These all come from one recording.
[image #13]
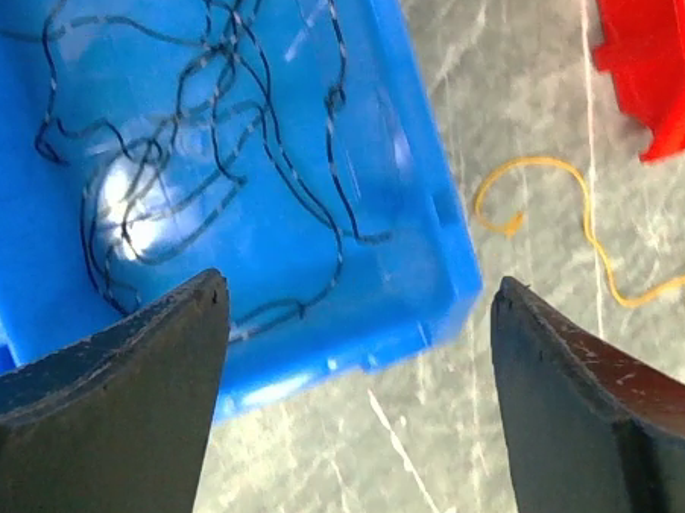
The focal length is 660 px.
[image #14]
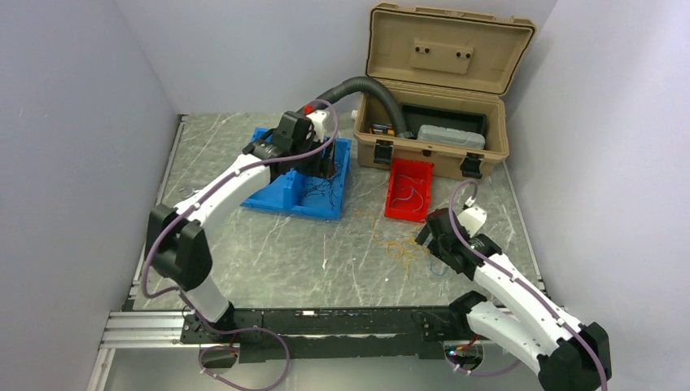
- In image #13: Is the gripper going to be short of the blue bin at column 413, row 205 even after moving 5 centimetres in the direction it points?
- yep
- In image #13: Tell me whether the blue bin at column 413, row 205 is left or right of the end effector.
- right
